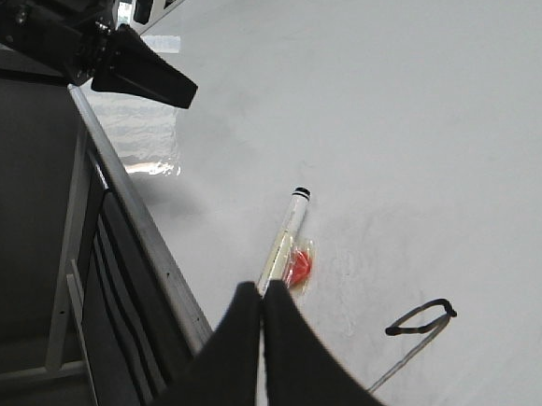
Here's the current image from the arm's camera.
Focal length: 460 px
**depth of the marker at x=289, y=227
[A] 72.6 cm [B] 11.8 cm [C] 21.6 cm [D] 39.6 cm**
[D]

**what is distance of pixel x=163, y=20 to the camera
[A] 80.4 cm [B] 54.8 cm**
[A]

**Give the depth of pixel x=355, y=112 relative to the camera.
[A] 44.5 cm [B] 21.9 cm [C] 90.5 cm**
[A]

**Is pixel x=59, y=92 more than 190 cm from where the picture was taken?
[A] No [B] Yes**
[A]

